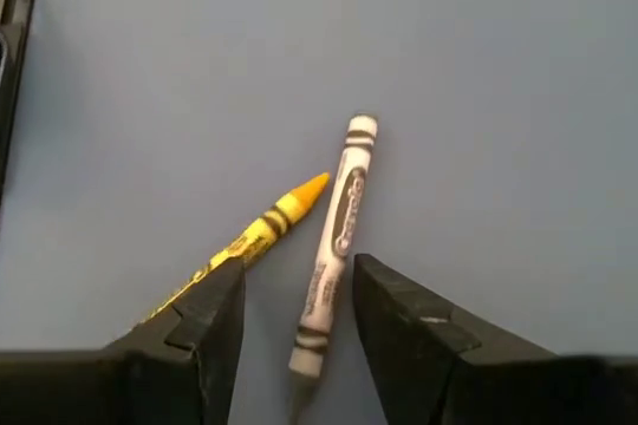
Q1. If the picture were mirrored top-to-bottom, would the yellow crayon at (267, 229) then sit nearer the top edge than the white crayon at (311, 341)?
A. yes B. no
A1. B. no

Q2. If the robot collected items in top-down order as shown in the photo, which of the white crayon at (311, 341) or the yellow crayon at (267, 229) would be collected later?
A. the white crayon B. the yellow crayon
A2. A. the white crayon

